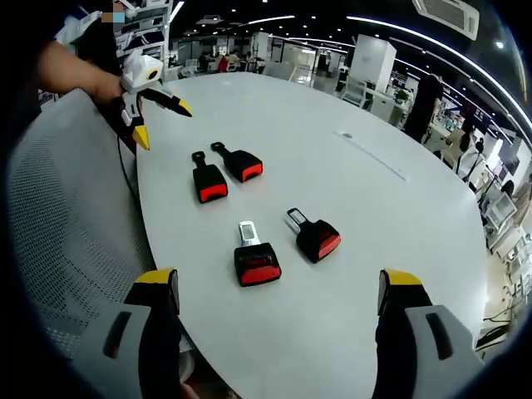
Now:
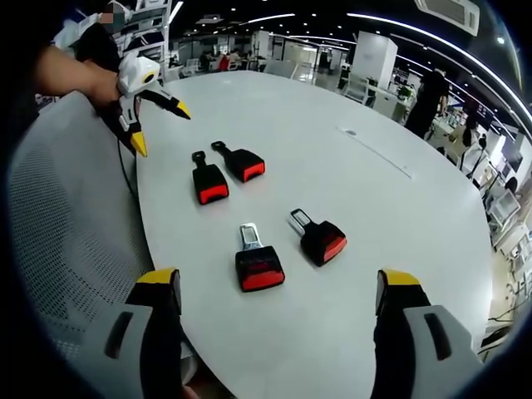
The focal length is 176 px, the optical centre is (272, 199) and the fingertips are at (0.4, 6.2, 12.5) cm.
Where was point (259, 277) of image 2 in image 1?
[257, 271]
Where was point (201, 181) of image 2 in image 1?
[201, 180]
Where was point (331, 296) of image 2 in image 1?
[326, 292]
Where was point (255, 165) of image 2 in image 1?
[253, 166]
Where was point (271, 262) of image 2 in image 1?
[268, 258]
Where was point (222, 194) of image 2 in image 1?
[221, 193]
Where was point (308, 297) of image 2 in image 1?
[304, 292]
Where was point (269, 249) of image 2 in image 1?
[267, 246]
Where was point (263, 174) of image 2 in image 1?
[261, 175]
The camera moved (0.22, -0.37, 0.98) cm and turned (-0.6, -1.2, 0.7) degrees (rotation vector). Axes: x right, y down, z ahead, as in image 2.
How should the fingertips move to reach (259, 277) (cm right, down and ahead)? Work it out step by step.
Same point in image 1: (257, 271)
Lens distortion: small
Without the rotation = (257, 271) rotated by (0.6, 1.2, -0.7) degrees = (262, 269)
Disparity in y = 269 − 277 = -8 px, too small to triangulate
Depth by eye ≈ 17.8 cm
Right of the camera ≈ -1.4 cm
Down from the camera ≈ 8.5 cm
From the fingertips = (right, down, depth) − fingertips = (-1.4, 8.5, 17.8) − (0.4, 6.2, 12.5) = (-1.8, 2.3, 5.3) cm
Would the fingertips close on that exact spot? no
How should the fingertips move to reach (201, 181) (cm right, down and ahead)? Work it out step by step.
Same point in image 1: (201, 180)
Lens distortion: small
Without the rotation = (201, 180) rotated by (0.6, 1.2, -0.7) degrees = (205, 179)
Disparity in x = 205 − 201 = 4 px, too small to triangulate
Depth by eye ≈ 25.7 cm
Right of the camera ≈ -11.0 cm
Down from the camera ≈ -2.7 cm
From the fingertips = (right, down, depth) − fingertips = (-11.0, -2.7, 25.7) − (0.4, 6.2, 12.5) = (-11.4, -8.9, 13.2) cm
Would the fingertips close on that exact spot? no
